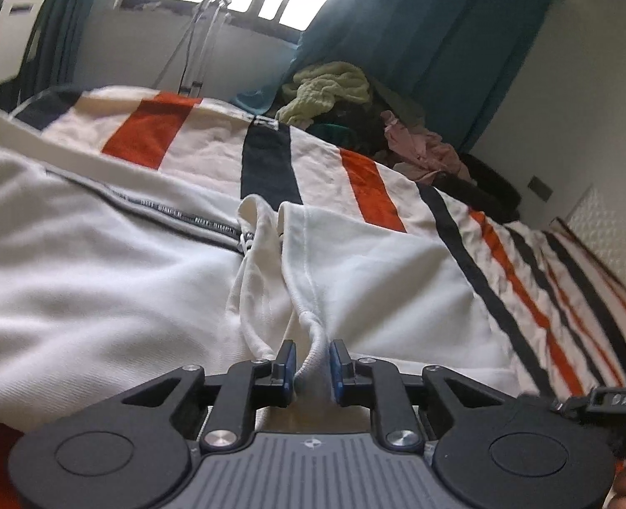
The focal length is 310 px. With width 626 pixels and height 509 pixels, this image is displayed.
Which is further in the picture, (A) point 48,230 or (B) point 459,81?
(B) point 459,81

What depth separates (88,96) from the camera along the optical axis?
0.38m

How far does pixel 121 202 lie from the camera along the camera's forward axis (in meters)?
0.23

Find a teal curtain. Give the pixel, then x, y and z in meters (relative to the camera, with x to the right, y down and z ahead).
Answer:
(414, 46), at (0.602, -1.254, 1.489)

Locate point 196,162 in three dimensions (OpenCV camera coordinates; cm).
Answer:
(-16.3, -13.0, 40.4)

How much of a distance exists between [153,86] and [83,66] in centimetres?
48.3

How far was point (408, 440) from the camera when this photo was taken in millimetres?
58

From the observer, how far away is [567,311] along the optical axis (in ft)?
2.27

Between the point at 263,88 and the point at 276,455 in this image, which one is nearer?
the point at 276,455

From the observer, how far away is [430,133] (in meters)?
1.58

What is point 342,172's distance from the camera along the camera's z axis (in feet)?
1.95

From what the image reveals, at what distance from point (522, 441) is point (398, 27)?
1.96 meters

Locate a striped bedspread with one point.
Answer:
(210, 150)

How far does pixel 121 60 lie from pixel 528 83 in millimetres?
2544

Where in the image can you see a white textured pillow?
[602, 233]

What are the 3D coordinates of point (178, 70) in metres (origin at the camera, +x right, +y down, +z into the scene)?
(-0.683, -0.957, 1.293)

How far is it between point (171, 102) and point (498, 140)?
83.74 inches

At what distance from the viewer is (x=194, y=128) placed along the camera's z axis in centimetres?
46.5

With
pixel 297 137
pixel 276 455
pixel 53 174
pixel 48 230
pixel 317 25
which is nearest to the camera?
pixel 276 455

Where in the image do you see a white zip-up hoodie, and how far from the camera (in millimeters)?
[102,267], 184 millimeters

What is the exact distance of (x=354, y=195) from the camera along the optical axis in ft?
1.79
